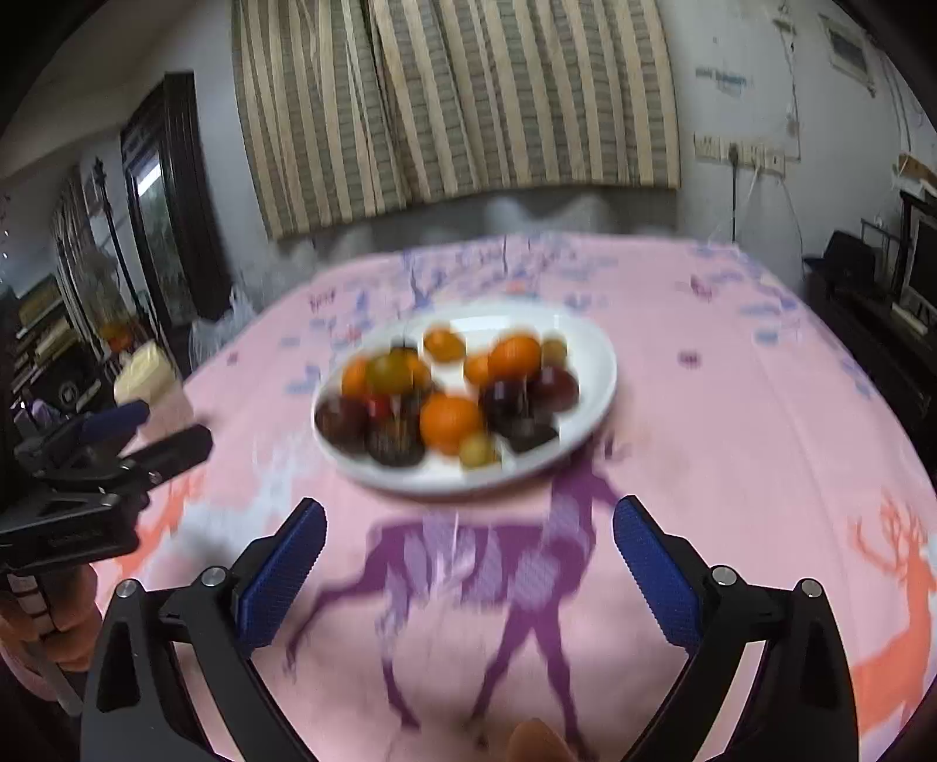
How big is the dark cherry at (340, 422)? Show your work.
Actual span: about 3.6 cm
Edges: (337, 448), (344, 397)
Span in pixels = sqrt((344 - 337)^2 + (448 - 397)^2) = 51 px
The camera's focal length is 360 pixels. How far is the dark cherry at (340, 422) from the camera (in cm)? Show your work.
Depth = focal length * actual span / span in pixels = 360 * 3.6 / 51 = 25.4 cm
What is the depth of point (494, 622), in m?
0.162
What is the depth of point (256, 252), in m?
1.288
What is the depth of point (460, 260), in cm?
61.5
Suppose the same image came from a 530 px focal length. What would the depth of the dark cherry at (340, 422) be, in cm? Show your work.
Depth = focal length * actual span / span in pixels = 530 * 3.6 / 51 = 37.4 cm
